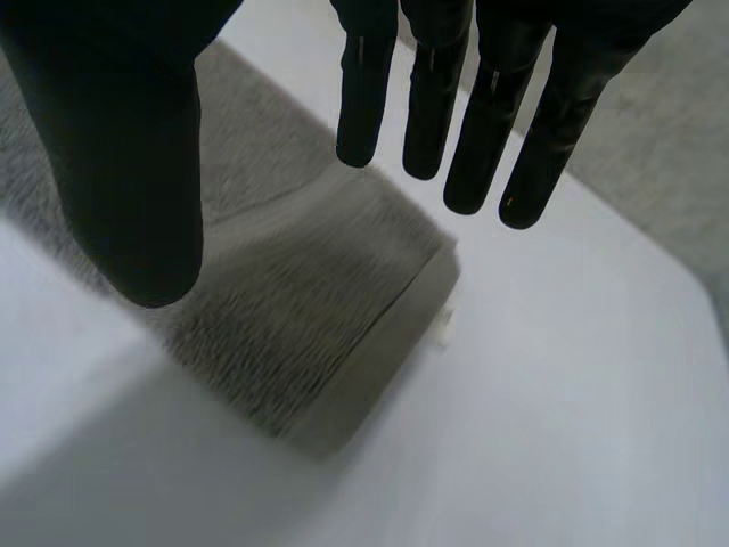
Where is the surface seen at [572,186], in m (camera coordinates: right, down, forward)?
(0.290, -0.114, 0.612)

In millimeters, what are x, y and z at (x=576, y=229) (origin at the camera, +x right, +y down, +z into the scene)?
(266, -49, 550)

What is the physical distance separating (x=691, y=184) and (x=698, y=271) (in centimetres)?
12.8

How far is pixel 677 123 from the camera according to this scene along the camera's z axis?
54.3 cm

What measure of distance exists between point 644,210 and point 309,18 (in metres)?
0.506

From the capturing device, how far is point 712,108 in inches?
20.53

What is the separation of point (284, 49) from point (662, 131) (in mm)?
469

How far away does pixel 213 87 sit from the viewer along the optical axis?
0.394 metres

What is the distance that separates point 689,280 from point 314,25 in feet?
1.942

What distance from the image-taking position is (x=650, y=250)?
0.602 meters

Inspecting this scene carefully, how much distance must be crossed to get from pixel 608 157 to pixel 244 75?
1.558 ft

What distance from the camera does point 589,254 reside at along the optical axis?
0.529 m

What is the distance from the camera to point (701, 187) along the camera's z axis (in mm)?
562

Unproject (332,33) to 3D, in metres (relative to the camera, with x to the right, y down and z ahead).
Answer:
(-0.036, -0.295, 0.557)

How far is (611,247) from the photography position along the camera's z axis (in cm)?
56.0

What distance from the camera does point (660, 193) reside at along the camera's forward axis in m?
0.585

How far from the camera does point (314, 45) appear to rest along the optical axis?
0.525m
